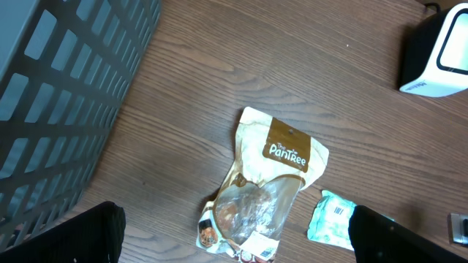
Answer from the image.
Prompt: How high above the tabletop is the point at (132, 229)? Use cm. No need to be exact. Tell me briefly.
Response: The point at (132, 229) is 0 centimeters above the tabletop.

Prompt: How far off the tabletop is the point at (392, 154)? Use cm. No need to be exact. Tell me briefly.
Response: The point at (392, 154) is 0 centimeters above the tabletop.

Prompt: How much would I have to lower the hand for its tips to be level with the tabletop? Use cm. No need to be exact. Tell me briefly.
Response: The tool tip's height over the tabletop is 28 centimeters.

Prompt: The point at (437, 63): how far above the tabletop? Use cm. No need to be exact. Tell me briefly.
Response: Relative to the tabletop, the height of the point at (437, 63) is 7 centimeters.

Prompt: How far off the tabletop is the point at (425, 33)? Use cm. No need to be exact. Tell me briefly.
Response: The point at (425, 33) is 5 centimeters above the tabletop.

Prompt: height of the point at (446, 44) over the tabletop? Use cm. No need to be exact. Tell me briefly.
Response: Relative to the tabletop, the height of the point at (446, 44) is 7 centimeters.

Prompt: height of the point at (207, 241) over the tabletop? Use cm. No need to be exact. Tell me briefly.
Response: The point at (207, 241) is 4 centimeters above the tabletop.

